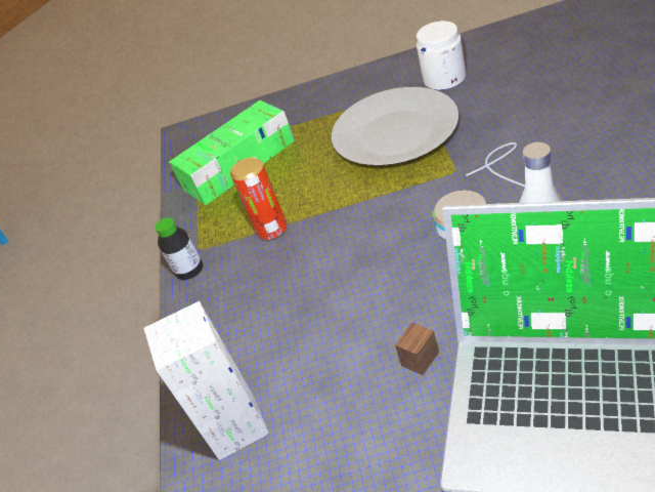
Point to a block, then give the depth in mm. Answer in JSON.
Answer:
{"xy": [417, 349], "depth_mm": 899}

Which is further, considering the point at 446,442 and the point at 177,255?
the point at 177,255

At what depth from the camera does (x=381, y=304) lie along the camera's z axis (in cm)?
102.7

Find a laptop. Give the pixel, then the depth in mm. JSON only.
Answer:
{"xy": [591, 347], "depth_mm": 872}

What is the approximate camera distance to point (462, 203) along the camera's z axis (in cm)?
108.2

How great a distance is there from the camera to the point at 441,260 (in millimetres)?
1058

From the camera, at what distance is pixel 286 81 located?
111.83 inches

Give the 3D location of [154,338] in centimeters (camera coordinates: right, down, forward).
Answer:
(-19.3, 10.3, 82.2)

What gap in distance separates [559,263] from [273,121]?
656 millimetres

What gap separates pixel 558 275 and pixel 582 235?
59 mm

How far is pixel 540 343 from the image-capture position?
0.896 meters

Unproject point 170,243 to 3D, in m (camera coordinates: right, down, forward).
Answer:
(-0.240, -0.004, 1.125)

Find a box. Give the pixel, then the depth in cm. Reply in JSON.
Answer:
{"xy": [205, 379], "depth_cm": 82.3}

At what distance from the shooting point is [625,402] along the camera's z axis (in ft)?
2.657

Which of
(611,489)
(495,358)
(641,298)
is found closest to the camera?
(611,489)

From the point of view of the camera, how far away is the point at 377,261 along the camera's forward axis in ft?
3.579

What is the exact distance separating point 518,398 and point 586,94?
63.8 cm

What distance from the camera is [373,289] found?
1.053 meters

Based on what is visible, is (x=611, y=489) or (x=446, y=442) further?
(x=446, y=442)

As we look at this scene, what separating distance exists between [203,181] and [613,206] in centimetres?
72.4
